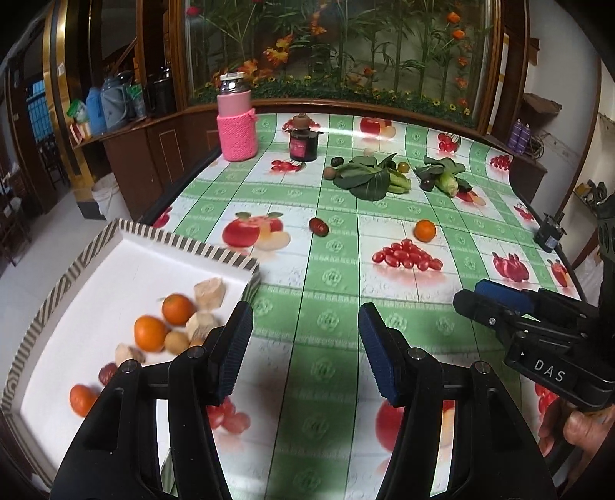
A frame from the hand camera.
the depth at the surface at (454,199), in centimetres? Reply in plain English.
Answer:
From the lens, the surface at (454,199) is about 39.3 centimetres away.
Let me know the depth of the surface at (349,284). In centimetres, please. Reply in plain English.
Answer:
The z-distance from the camera to the surface at (349,284) is 25.0 centimetres.
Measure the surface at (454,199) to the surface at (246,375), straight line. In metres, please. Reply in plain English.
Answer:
The distance separating the surface at (454,199) and the surface at (246,375) is roughly 0.456 metres.
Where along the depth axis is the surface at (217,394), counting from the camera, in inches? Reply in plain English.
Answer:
Relative to the camera, the surface at (217,394) sits at a depth of 2.5 inches.
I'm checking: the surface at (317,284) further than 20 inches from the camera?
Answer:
no
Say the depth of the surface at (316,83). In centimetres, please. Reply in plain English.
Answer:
The surface at (316,83) is at a depth of 105.5 centimetres.
